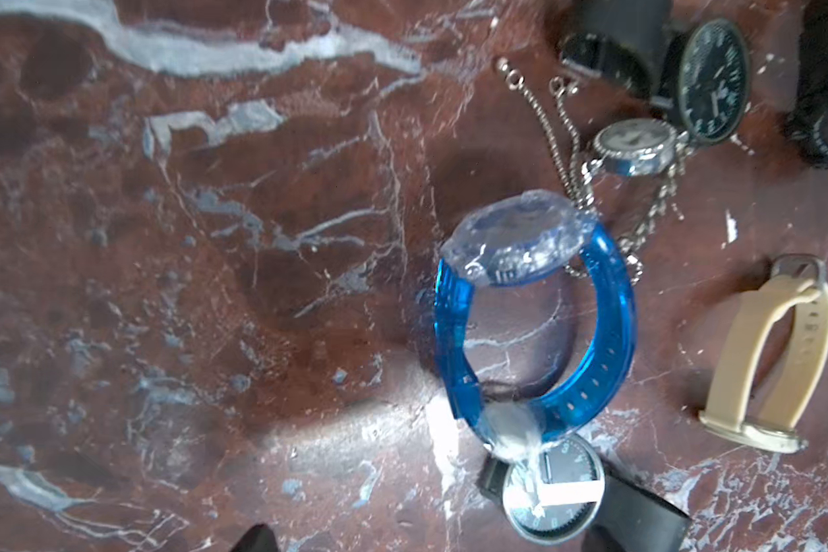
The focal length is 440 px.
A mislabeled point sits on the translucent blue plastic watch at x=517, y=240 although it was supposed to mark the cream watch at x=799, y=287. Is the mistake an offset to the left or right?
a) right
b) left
b) left
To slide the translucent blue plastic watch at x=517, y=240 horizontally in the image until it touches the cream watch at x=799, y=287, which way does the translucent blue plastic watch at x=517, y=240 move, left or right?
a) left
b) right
b) right
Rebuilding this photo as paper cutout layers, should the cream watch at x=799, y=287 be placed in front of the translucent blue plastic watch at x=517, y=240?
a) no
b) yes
a) no
